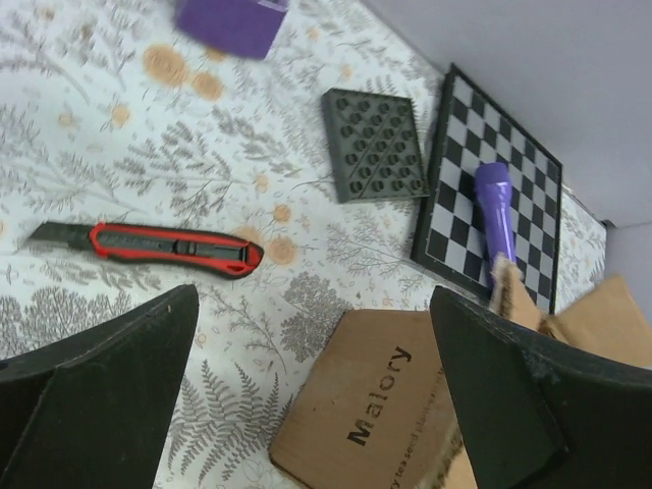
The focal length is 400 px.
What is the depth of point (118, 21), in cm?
34.9
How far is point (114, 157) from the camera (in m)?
0.332
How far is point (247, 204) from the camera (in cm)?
39.2
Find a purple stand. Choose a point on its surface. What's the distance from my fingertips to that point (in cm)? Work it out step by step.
Where the fingertips would meet: at (314, 296), depth ≈ 14.9 cm
Purple stand: at (240, 28), depth ≈ 37.3 cm
Ahead = object depth − fingertip depth = 37.3 − 14.9 = 22.4 cm
Right of the fingertips ≈ -7.1 cm
Down from the fingertips ≈ -22.5 cm
Total distance = √(ahead² + right² + down²) = √(22.4² + (-7.1)² + (-22.5)²) = 32.5 cm
